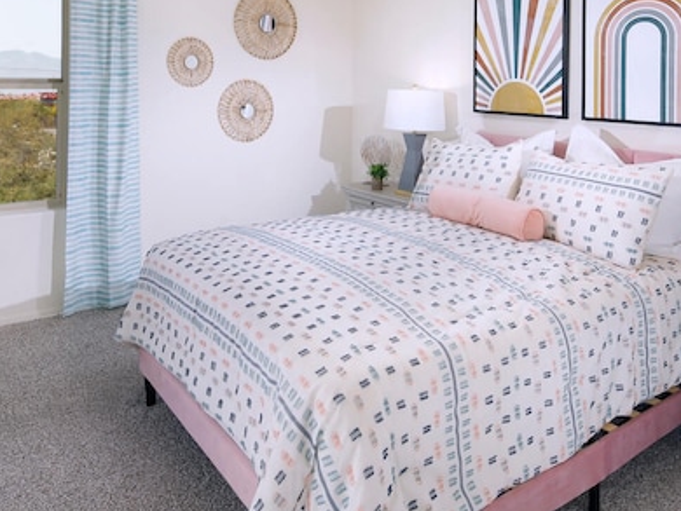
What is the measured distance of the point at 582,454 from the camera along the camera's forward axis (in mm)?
2181

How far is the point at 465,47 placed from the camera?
13.8ft

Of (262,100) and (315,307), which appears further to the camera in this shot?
(262,100)

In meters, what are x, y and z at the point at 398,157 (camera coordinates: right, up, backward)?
(0.43, 0.71, -4.87)

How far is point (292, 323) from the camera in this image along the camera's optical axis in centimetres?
198

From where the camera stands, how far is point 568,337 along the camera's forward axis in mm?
2123

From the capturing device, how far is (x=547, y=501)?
209cm

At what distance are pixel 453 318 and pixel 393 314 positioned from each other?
0.18 metres

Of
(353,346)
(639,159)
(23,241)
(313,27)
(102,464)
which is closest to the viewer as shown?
(353,346)

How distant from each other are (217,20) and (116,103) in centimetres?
95

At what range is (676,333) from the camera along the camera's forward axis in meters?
2.52

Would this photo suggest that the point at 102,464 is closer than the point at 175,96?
Yes

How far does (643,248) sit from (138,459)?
2134 mm

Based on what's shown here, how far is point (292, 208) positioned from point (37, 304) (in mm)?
1891

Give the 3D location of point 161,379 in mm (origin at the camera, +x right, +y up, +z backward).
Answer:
(-724, -501, -2749)

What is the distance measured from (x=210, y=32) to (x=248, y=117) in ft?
2.05

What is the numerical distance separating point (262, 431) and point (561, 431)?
3.06ft

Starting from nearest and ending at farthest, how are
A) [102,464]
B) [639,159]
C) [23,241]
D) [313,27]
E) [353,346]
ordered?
[353,346] → [102,464] → [639,159] → [23,241] → [313,27]

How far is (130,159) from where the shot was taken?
422 centimetres

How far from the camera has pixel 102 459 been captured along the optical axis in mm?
2653

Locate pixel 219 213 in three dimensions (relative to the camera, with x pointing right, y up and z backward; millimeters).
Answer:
(-864, 301, -4812)

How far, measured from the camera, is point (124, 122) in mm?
4169

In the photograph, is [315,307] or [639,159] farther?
[639,159]
